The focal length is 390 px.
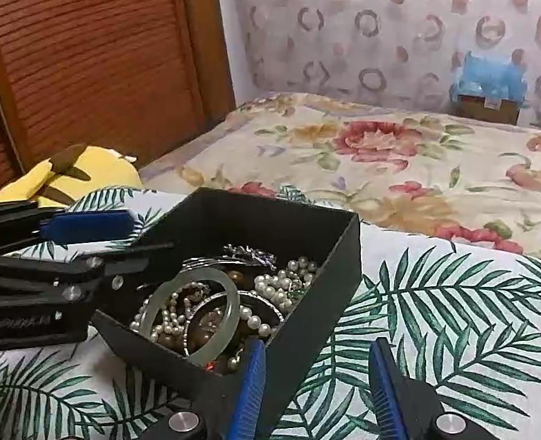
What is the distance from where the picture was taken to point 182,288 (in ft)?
0.81

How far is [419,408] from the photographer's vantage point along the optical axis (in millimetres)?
79

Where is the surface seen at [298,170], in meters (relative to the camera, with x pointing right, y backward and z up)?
(0.073, -1.020, 0.132)

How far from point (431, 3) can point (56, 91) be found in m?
1.69

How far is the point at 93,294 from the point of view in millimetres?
136

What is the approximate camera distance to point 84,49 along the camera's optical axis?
92.3 cm

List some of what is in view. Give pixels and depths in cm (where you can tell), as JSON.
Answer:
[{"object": "leaf-print cloth", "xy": [508, 396], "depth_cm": 16.1}, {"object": "pale green bangle", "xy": [200, 308]}, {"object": "slatted wardrobe", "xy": [5, 19]}, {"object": "black open box", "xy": [325, 272], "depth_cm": 19.5}]

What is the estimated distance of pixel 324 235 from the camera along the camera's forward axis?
245 millimetres

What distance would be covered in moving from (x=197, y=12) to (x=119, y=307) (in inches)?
52.52

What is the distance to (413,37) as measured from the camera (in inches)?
68.19

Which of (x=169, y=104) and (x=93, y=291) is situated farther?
(x=169, y=104)

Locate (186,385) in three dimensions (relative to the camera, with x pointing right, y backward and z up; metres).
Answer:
(-0.045, -0.182, -0.083)

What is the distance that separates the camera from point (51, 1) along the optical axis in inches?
30.65

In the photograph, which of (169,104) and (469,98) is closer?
(169,104)

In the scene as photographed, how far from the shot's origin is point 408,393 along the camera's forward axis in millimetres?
85

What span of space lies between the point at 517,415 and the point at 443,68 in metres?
1.97

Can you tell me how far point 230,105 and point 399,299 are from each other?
2.27m

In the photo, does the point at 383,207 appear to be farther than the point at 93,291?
Yes
